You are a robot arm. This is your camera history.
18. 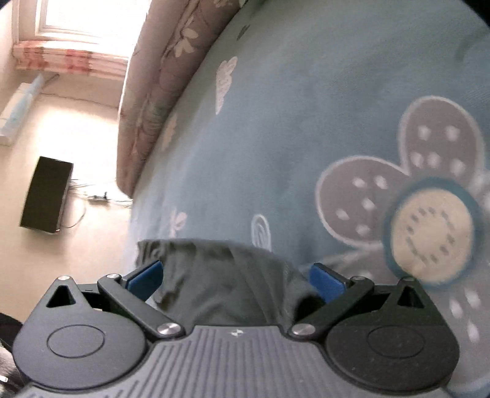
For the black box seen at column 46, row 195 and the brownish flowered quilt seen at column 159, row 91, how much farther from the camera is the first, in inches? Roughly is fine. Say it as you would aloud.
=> thirty-four inches
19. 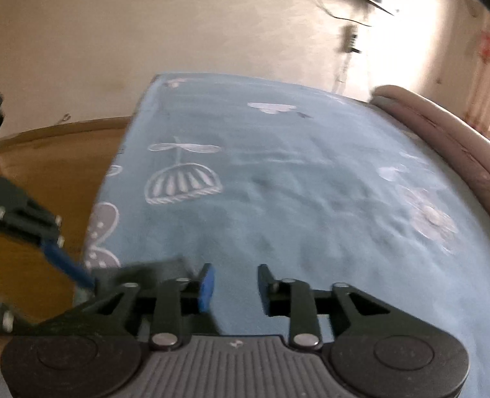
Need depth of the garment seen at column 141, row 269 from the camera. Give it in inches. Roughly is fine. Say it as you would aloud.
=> nine inches
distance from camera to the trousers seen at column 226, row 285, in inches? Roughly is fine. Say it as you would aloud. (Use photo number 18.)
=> nine inches
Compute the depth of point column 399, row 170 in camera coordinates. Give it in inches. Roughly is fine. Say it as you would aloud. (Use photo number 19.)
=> eighteen inches
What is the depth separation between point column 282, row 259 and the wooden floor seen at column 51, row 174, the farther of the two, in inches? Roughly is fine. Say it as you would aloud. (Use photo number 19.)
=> twenty-seven inches
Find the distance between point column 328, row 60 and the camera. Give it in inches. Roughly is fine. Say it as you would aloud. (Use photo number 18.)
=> six inches
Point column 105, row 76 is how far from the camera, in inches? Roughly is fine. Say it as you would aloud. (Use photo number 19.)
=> forty-two inches
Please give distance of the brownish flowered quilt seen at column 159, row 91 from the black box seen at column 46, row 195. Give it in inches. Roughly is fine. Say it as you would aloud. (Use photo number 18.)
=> sixty-eight inches
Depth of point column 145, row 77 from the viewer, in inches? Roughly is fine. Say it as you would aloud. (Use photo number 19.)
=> forty-six inches
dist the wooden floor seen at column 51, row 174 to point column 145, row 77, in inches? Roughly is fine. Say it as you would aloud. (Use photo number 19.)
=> twenty-nine inches
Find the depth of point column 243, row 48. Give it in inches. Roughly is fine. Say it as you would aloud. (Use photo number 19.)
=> forty-seven inches
